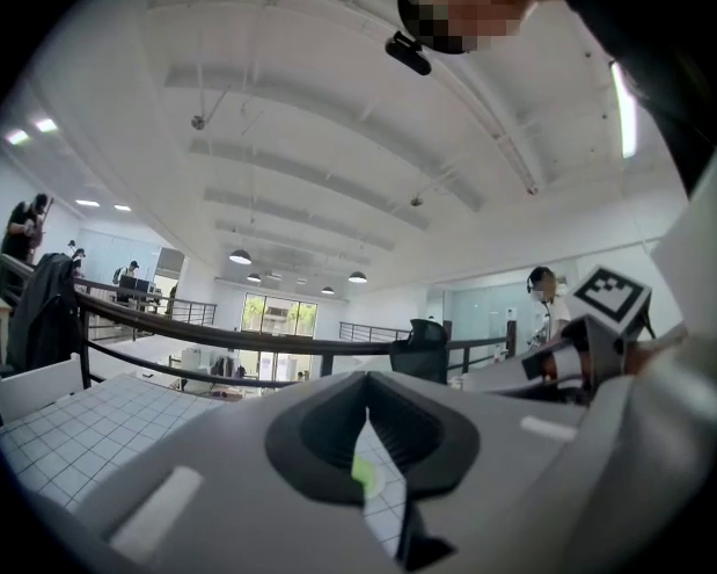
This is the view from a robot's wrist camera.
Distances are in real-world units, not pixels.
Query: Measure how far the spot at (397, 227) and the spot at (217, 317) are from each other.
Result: Roughly 6.19 meters in a straight line.
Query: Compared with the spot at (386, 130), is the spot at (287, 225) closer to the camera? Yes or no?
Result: no
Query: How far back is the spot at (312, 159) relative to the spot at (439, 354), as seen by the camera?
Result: I'd say 1.59 meters.
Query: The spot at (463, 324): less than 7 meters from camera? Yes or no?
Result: yes
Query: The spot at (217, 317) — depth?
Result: Maybe 4.79 meters.
